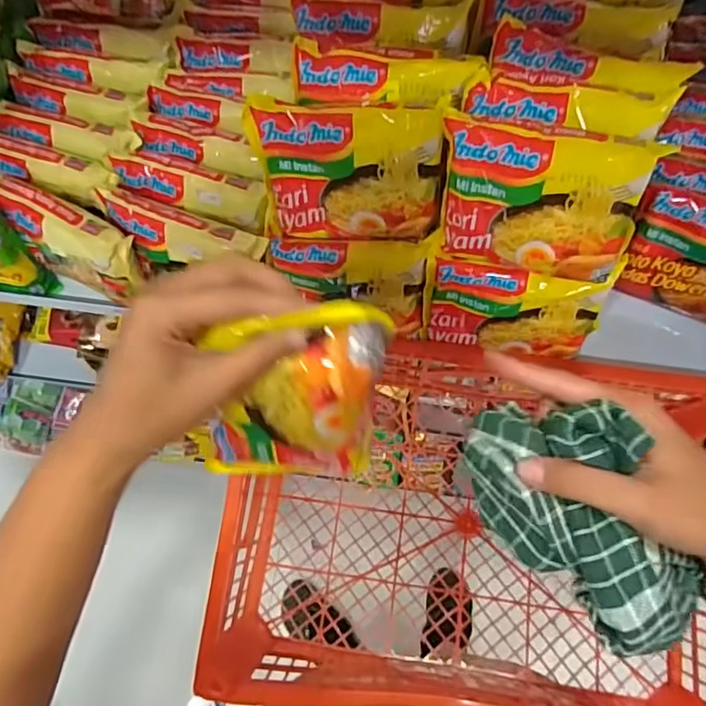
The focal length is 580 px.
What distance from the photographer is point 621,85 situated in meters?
0.361

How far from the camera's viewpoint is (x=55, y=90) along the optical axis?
0.476m

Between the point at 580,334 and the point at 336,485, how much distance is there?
27.6 centimetres

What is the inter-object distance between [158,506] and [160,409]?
116.2 centimetres

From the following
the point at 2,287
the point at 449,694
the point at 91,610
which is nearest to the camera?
the point at 449,694

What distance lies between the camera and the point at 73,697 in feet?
3.940

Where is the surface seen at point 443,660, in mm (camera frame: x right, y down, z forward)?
(82, 278, 536)

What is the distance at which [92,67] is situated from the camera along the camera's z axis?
48.4cm

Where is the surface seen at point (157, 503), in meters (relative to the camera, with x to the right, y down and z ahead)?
(-0.442, 0.340, 1.327)

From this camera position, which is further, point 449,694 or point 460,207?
point 449,694

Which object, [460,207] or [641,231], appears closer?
[460,207]

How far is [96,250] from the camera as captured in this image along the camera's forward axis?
0.430 m

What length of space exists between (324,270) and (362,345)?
161mm

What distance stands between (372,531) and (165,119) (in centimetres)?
41.9

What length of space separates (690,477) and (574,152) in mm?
190

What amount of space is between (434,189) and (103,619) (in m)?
1.240

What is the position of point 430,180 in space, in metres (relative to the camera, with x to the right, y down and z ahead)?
(0.053, -0.118, 0.389)

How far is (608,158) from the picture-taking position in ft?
1.098

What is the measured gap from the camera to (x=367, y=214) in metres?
0.412

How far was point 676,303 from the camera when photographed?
18.44 inches

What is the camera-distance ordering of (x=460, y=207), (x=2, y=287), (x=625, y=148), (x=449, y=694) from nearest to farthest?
1. (x=625, y=148)
2. (x=460, y=207)
3. (x=449, y=694)
4. (x=2, y=287)

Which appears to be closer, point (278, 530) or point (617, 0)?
point (617, 0)

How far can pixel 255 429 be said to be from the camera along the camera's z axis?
12.69 inches
